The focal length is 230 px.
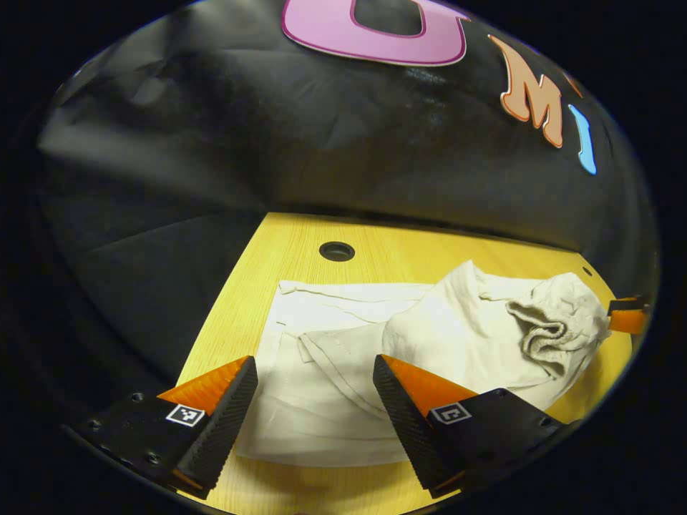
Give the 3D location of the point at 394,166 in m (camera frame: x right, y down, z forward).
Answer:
(0.089, -0.171, 0.348)

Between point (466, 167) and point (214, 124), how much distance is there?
17.09 inches

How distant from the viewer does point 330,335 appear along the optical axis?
20.9 centimetres

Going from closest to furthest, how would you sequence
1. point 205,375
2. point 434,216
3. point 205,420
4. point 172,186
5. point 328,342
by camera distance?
1. point 205,420
2. point 205,375
3. point 328,342
4. point 172,186
5. point 434,216

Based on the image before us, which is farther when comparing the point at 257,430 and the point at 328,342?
the point at 328,342

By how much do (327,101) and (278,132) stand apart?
93mm

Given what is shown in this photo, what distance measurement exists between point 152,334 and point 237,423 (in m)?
0.464

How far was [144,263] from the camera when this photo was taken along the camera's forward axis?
30.9 centimetres

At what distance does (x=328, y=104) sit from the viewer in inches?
10.23

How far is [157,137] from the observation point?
214 millimetres

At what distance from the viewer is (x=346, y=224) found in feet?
1.434

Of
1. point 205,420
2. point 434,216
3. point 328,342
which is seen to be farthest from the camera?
point 434,216

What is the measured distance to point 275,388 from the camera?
0.158m

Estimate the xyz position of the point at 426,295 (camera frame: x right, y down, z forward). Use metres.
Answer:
(0.098, 0.049, 0.253)

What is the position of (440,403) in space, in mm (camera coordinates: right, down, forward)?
(49, 77, 80)

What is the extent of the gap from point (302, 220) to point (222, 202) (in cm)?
15.7

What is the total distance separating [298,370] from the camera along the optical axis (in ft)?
0.577

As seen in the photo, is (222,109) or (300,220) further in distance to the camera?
(300,220)

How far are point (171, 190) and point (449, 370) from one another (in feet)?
1.517

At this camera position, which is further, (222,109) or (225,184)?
(225,184)

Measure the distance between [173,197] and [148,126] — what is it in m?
0.154

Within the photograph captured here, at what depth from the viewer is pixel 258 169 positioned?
33.5 cm

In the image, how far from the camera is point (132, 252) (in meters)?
0.283
